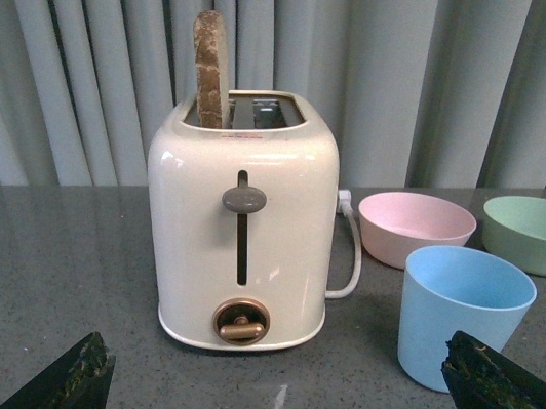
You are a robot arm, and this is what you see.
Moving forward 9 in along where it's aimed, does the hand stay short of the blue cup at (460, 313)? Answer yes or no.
no
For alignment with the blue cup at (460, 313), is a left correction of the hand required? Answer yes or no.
no
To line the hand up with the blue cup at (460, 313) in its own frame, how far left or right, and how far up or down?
right 4.8 in / down 3.3 in
